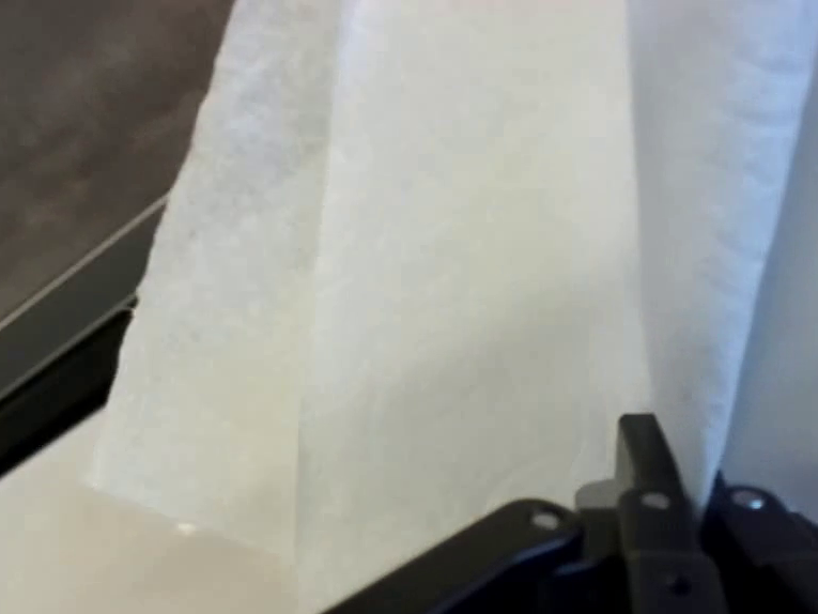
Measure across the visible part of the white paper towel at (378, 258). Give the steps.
Physical span: about 13.1 cm
Endpoints: (169, 209), (744, 344)
Span in the image = sqrt((744 - 169)^2 + (344 - 209)^2) = 591 px
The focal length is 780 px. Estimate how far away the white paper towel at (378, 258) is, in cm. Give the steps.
Distance from the camera = focal length * physical span / span in the image = 780 * 13.1 / 591 = 17.3 cm
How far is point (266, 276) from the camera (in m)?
0.18
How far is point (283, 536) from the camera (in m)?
0.20
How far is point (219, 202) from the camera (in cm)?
17.8
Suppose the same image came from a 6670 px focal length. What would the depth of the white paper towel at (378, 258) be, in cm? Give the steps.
Distance from the camera = focal length * physical span / span in the image = 6670 * 13.1 / 591 = 147.8 cm
